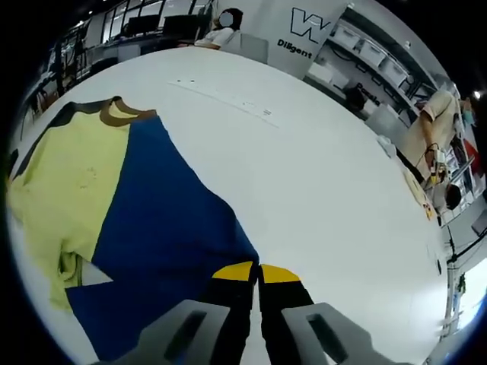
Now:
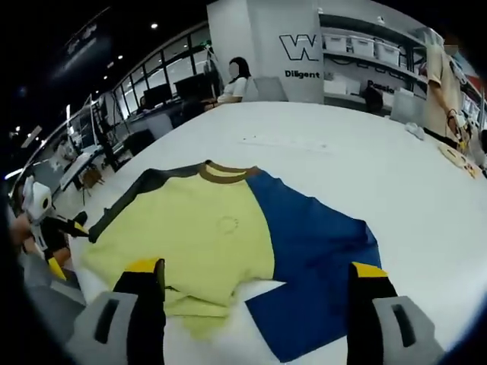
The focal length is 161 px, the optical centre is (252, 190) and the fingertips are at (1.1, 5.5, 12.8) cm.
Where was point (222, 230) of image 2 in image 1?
[79, 183]
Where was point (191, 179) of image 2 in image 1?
[90, 117]
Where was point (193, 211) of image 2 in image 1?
[70, 157]
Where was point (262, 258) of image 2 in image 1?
[89, 228]
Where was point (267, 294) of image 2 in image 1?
[90, 287]
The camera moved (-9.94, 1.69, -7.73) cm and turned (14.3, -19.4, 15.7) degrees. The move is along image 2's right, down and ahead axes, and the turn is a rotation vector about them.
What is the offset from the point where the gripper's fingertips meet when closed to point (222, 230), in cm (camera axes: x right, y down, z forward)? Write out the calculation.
In image 1: (79, 183)
Lens distortion: too large to triangulate
Depth by eye ≈ 22.6 cm
Right of the camera ≈ -4.4 cm
Down from the camera ≈ 5.9 cm
From the fingertips = (right, down, depth) − fingertips = (-4.4, 5.9, 22.6) − (1.1, 5.5, 12.8) = (-5.5, 0.4, 9.8) cm
Is that point where the fingertips would close? no
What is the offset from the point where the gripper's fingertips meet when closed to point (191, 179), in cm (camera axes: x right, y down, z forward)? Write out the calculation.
In image 1: (90, 117)
Lens distortion: too large to triangulate
Depth by eye ≈ 33.0 cm
Right of the camera ≈ -13.3 cm
Down from the camera ≈ -2.3 cm
From the fingertips = (right, down, depth) − fingertips = (-13.3, -2.3, 33.0) − (1.1, 5.5, 12.8) = (-14.4, -7.8, 20.2) cm
Is that point where the fingertips would close? no
